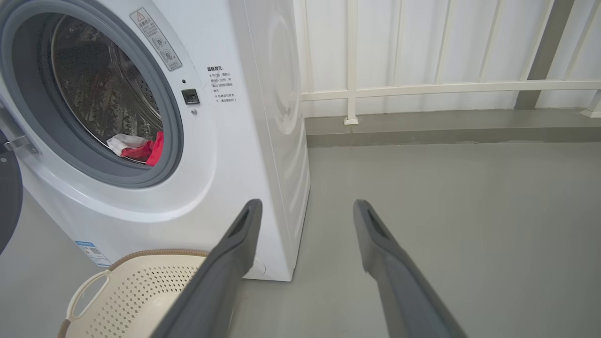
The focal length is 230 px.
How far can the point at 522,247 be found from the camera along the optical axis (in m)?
0.58

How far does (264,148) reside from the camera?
1.220ft

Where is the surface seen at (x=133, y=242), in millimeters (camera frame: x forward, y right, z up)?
(564, -414, -133)

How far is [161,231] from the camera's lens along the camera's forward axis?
0.52m

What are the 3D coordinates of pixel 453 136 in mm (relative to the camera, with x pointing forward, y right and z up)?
(1070, 728, 247)

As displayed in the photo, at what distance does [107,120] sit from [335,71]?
99.0 cm

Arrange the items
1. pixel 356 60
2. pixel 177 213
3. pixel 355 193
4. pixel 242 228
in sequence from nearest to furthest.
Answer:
1. pixel 242 228
2. pixel 177 213
3. pixel 355 193
4. pixel 356 60

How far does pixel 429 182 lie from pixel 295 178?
56.2cm

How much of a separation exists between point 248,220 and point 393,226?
2.303 feet

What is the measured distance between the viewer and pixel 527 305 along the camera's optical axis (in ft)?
1.53

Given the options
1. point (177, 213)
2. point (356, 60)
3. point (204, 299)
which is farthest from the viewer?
point (356, 60)

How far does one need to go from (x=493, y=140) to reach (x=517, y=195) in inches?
16.45

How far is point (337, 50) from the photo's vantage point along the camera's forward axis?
43.85 inches

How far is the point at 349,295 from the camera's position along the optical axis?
55.1cm

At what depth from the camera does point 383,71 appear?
44.87 inches

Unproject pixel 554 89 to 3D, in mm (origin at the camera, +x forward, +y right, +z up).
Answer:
(1031, 1228, 482)

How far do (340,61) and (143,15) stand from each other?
1030 mm

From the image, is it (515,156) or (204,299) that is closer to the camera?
(204,299)

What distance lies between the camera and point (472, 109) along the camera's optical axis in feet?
3.98

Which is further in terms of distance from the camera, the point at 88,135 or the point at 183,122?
the point at 88,135

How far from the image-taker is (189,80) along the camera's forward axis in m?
0.33

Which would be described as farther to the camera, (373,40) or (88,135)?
(373,40)

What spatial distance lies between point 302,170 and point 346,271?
12.78 inches
